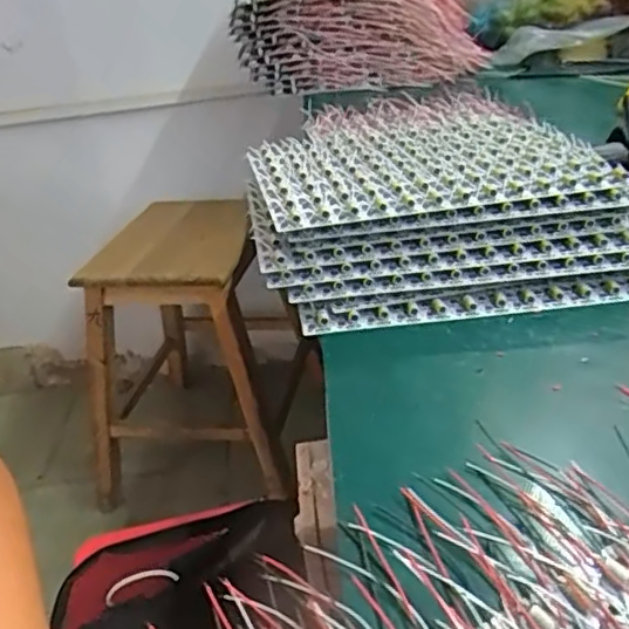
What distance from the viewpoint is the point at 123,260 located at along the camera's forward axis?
3.899 feet

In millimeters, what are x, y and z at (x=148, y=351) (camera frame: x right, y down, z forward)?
(-398, 90, 1719)

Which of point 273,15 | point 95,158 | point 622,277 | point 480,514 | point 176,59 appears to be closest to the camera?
point 480,514

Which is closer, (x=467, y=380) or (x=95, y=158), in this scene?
(x=467, y=380)

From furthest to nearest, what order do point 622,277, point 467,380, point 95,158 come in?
point 95,158 → point 622,277 → point 467,380

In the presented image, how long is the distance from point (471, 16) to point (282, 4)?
1.057 feet

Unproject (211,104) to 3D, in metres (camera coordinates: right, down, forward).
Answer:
(-0.199, -0.406, 1.382)

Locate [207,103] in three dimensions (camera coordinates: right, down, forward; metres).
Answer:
(-0.207, -0.410, 1.387)

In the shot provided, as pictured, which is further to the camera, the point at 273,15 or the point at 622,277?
the point at 273,15

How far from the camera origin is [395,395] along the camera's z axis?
0.464 meters

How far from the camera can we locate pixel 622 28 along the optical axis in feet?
3.488

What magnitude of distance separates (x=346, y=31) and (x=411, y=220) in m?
0.743

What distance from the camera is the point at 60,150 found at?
5.128 ft

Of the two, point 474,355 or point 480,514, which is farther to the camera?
point 474,355

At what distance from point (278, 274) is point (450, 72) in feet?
2.629

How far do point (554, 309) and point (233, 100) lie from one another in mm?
959

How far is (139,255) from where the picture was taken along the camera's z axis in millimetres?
1202

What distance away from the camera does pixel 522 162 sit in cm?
61.5

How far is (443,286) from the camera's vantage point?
1.768 ft

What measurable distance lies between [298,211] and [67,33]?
1.127 meters

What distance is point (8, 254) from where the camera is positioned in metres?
1.663

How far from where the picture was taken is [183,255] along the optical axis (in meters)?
1.210

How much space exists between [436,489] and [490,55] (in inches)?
41.04
